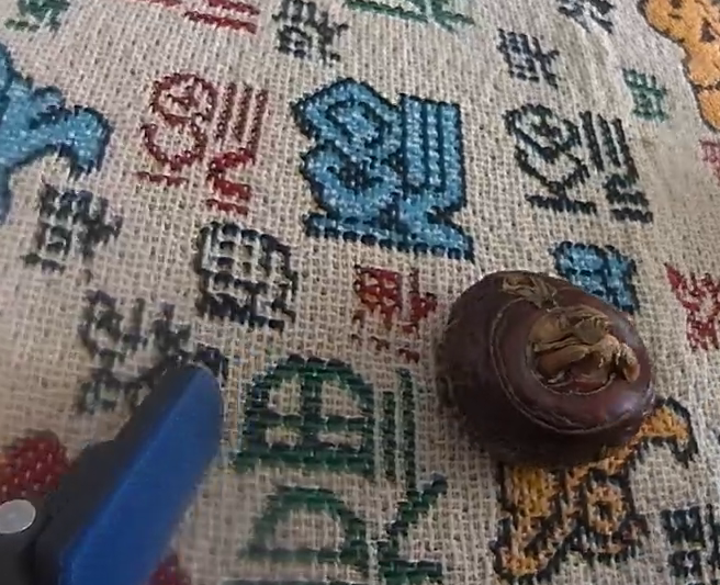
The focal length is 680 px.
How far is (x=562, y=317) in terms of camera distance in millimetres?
127

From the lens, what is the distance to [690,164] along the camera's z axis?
0.19 meters

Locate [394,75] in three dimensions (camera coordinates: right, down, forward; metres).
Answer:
(0.009, -0.059, 0.178)

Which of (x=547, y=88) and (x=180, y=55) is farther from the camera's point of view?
(x=547, y=88)

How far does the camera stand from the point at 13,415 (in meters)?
0.12

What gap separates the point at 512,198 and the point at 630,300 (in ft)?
0.13

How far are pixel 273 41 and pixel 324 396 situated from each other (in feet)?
0.32

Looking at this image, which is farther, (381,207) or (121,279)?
(381,207)

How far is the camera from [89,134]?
14.6 centimetres

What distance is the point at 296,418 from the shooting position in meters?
0.13

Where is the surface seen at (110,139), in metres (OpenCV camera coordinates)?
(-0.059, -0.033, 0.147)

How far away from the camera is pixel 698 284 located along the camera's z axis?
0.549 ft

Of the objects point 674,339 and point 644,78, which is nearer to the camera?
point 674,339

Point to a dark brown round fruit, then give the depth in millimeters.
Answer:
[544,384], 120 millimeters

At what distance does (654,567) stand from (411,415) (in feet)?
0.20

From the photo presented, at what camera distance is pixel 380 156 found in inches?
6.43

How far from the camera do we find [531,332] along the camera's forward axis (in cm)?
12.4

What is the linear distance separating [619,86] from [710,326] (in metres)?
0.09
